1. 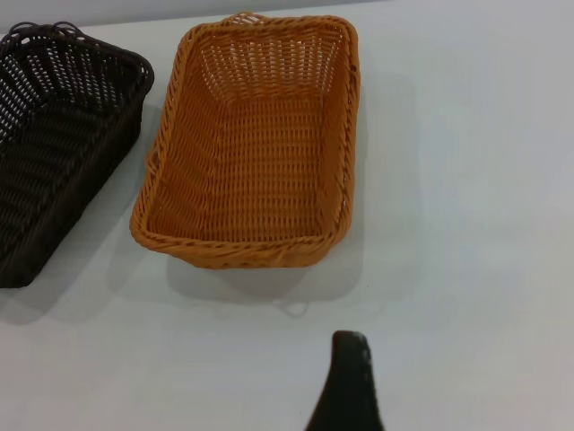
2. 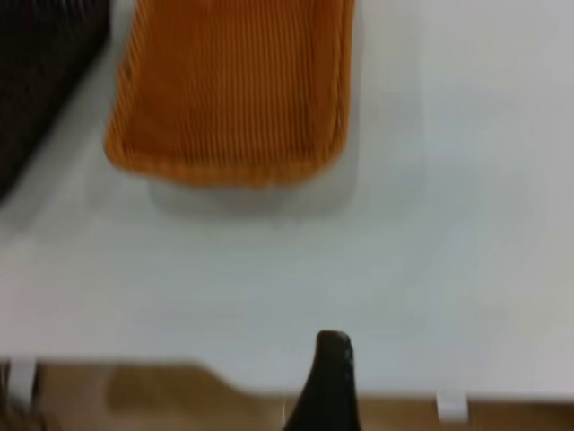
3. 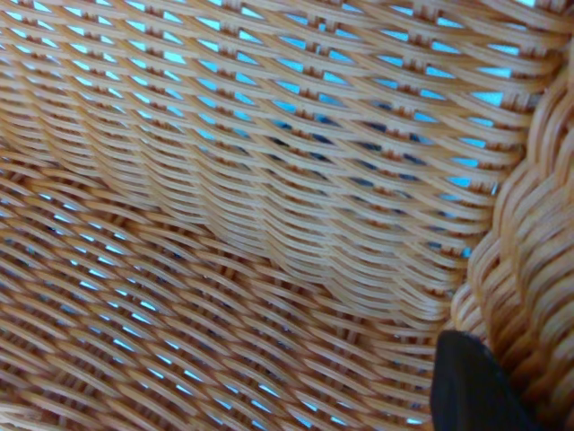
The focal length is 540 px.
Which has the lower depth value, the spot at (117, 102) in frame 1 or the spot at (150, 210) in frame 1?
The spot at (150, 210) in frame 1.

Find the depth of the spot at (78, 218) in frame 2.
51 cm.

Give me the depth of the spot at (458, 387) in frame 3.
10 cm.

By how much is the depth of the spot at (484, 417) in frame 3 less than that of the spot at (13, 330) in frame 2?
39 cm.

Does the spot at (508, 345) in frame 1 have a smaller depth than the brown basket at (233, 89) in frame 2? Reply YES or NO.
YES.

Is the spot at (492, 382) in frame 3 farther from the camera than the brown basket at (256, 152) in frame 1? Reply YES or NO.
NO.

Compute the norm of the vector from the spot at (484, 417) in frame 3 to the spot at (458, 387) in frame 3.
1 cm.

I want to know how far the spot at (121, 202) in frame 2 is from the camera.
51 cm.

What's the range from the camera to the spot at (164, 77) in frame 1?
67 cm.

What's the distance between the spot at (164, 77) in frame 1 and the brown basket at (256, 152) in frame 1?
17 cm.

